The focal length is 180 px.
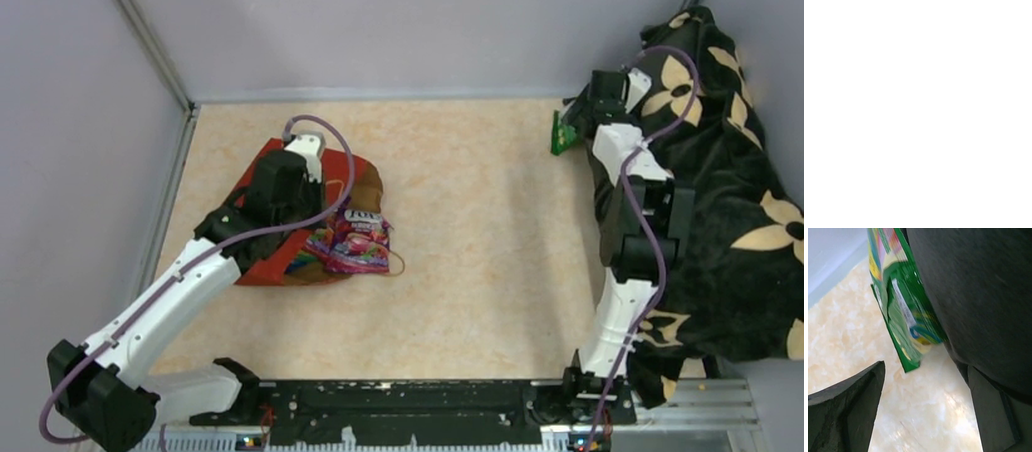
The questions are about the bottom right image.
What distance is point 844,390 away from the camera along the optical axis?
88 mm

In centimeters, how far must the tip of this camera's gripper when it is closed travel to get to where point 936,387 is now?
11.1

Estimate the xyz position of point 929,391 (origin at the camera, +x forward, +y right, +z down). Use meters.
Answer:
(0.252, 0.013, 0.071)

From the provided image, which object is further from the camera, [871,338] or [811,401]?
[871,338]

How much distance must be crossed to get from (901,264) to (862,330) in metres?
0.175

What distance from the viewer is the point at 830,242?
270 millimetres

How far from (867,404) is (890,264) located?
0.320 feet

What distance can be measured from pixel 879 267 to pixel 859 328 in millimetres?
147

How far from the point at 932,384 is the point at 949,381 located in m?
0.024

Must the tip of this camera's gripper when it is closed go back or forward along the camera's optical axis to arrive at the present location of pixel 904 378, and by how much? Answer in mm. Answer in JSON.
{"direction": "forward", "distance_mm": 114}

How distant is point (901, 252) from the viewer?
12.8 centimetres

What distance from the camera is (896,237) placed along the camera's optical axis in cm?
12.9

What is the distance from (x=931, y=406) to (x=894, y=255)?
197mm

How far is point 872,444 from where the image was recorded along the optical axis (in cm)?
27.5

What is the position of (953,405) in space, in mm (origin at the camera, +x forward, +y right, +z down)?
(243, 44, 88)

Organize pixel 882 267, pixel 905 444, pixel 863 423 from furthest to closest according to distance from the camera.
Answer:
pixel 905 444 > pixel 882 267 > pixel 863 423

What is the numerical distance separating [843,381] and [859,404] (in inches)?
0.63

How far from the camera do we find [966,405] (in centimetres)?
23.8

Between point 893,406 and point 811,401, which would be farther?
point 893,406

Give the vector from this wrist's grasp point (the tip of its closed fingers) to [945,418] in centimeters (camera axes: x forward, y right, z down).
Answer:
(9.6, 2.9, 8.5)

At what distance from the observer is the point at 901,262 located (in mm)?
128

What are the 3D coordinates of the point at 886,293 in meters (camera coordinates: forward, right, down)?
(0.158, -0.028, -0.039)

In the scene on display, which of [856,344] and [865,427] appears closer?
[865,427]

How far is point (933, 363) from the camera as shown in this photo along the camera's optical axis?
251 mm

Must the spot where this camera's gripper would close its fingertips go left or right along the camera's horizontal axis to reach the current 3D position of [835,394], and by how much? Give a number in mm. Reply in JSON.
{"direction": "left", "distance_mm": 44}

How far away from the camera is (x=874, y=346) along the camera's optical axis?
27.7 centimetres

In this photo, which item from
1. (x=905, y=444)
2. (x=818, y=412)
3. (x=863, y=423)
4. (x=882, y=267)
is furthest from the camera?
(x=905, y=444)
